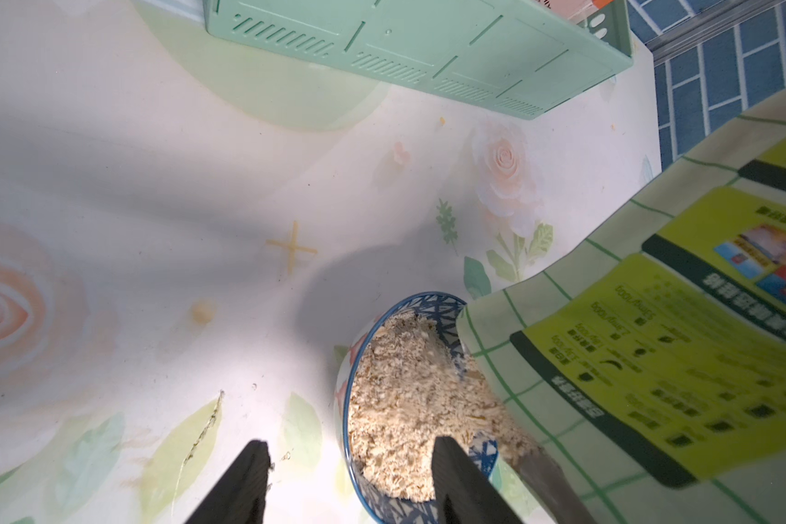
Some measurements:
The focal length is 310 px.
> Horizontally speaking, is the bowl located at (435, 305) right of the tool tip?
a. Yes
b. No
a
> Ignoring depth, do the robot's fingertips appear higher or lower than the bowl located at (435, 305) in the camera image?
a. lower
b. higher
a
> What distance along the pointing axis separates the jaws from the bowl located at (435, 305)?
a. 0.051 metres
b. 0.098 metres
b
